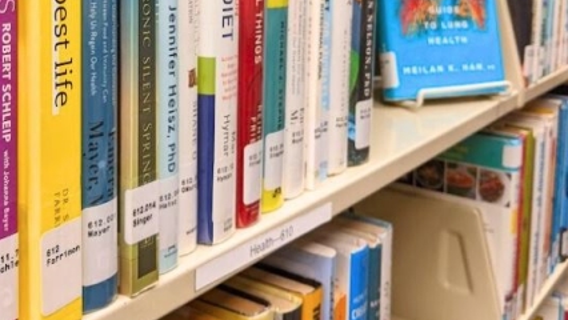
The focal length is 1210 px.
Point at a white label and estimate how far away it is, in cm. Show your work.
Position in the image: (260, 247)
Edges: (195, 282), (331, 208)
Apparent span = sqrt((331 - 195)**2 + (282 - 208)**2) = 155 px
True span ~ 8.5 cm
Depth = focal length * true span / apparent span = 1210 * 8.5 / 155 = 66.4 cm
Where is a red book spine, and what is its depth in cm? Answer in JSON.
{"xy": [250, 35], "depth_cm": 65.8}
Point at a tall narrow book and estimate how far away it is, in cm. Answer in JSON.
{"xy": [96, 19], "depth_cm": 55.0}
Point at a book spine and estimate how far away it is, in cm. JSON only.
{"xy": [139, 34], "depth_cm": 57.4}
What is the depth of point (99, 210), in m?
0.563
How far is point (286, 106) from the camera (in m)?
0.700
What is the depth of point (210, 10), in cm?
62.7
